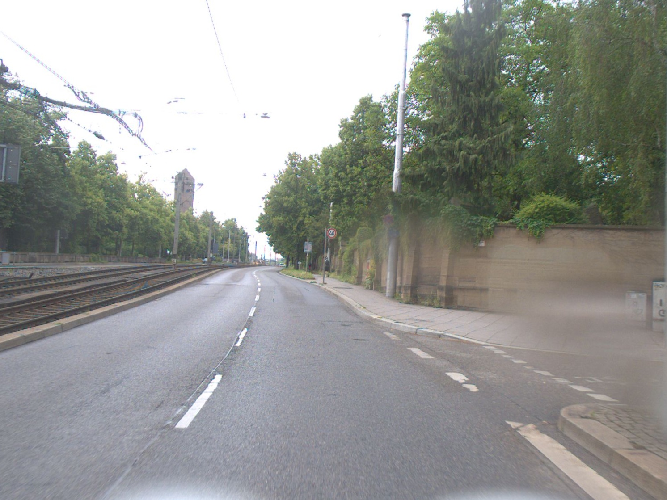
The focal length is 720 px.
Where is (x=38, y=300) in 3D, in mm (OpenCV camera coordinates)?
(-8629, 1413, 21309)

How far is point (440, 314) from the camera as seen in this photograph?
20471 mm

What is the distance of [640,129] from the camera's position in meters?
20.0

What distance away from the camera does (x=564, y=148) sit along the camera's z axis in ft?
84.5

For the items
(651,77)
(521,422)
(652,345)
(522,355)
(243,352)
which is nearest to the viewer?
(521,422)

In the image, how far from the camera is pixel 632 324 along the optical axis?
21.3m

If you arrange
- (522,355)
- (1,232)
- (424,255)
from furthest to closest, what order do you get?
(1,232) > (424,255) > (522,355)

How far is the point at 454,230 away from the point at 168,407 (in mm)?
17257

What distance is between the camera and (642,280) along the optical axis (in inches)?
854

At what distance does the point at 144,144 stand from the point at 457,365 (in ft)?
72.1

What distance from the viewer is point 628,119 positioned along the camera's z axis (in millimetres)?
21262

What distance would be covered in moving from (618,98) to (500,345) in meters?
9.91

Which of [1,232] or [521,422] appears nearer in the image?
[521,422]

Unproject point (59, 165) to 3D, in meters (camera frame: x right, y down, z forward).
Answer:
(-24.09, -7.13, 64.12)

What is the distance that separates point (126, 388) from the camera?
324 inches

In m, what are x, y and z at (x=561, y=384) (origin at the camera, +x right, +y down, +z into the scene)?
(2.96, 1.65, 9.27)

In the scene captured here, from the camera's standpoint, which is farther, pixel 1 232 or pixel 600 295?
pixel 1 232

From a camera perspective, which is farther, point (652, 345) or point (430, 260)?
point (430, 260)

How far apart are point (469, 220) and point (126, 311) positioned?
438 inches

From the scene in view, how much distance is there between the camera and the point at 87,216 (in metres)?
79.9

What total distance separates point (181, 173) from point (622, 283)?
45721mm

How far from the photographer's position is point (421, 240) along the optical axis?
83.2 feet

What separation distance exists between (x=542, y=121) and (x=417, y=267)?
285 inches
